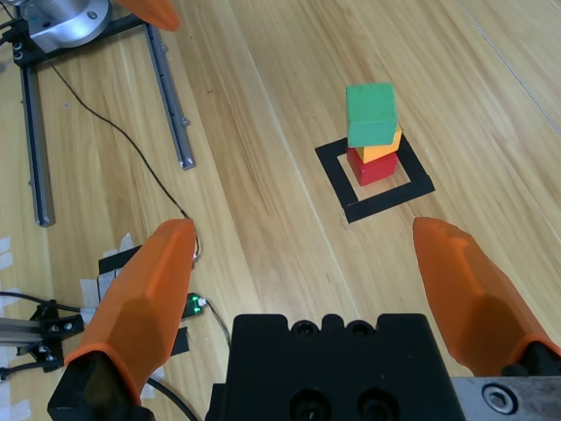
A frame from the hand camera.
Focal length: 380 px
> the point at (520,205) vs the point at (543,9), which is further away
The point at (543,9) is more distant.
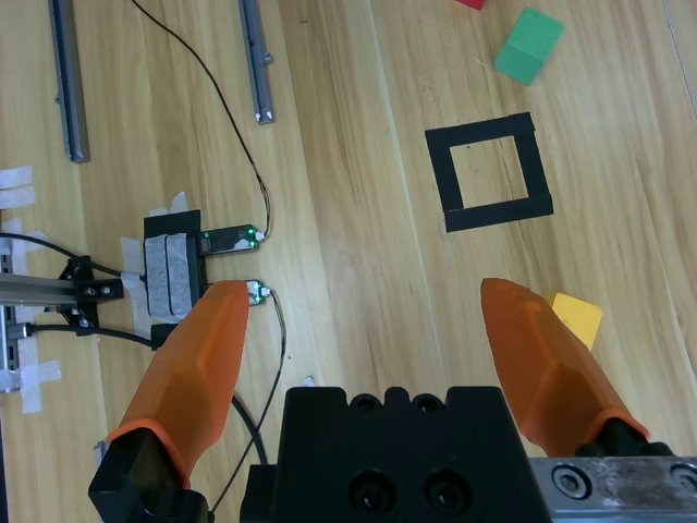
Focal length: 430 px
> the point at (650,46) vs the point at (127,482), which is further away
The point at (650,46) is more distant.
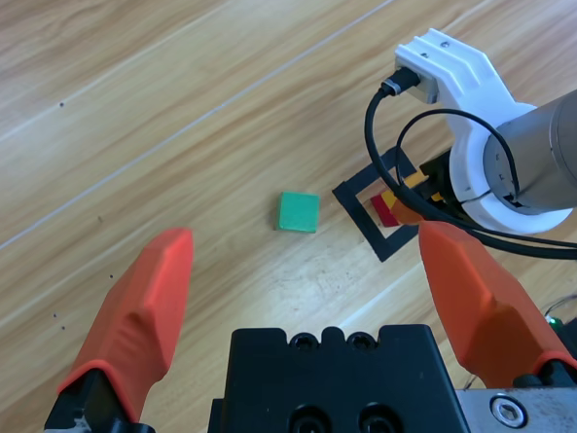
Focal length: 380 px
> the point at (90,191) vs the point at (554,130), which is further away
The point at (90,191) is more distant.
